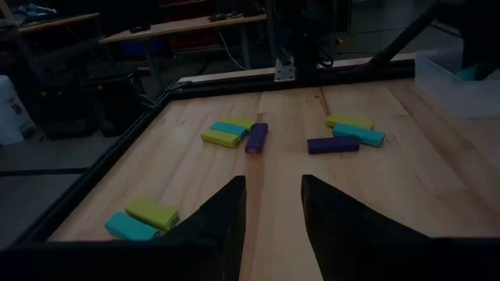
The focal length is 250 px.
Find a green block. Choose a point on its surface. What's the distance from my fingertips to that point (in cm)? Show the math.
Where the fingertips would meet: at (275, 187), depth ~ 11.0 cm
Green block: at (157, 215), depth ~ 31.5 cm
Ahead = object depth - fingertip depth = 31.5 - 11.0 = 20.5 cm
Right of the fingertips ~ -12.8 cm
Down from the fingertips ~ 7.1 cm
Distance = sqrt(ahead**2 + right**2 + down**2) = sqrt(20.5**2 + (-12.8)**2 + 7.1**2) = 25.2 cm
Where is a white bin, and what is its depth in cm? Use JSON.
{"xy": [469, 98], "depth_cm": 39.9}
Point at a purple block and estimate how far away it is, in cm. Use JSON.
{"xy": [254, 147], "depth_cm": 41.2}
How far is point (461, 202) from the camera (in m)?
0.281
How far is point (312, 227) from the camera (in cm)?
9.1
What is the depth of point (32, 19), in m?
3.169
